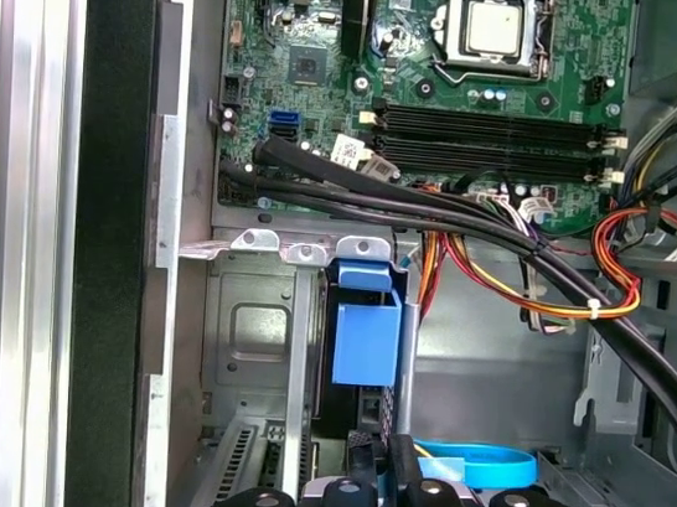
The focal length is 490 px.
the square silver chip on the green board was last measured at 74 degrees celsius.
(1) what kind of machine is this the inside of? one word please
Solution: computer
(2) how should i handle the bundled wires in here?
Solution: move them aside gently and don't yank on them, so the connectors don't get damaged.
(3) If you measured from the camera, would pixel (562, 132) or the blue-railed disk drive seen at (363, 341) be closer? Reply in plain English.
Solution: Closer: the blue-railed disk drive seen at (363, 341)
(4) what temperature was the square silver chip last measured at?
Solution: it was last measured at 74 degrees celsius.
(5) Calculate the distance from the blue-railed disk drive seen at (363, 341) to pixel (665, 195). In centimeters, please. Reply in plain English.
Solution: approx 26.0 cm
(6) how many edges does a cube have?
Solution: twelve edges
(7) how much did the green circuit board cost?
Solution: i can't tell its price from a photo.
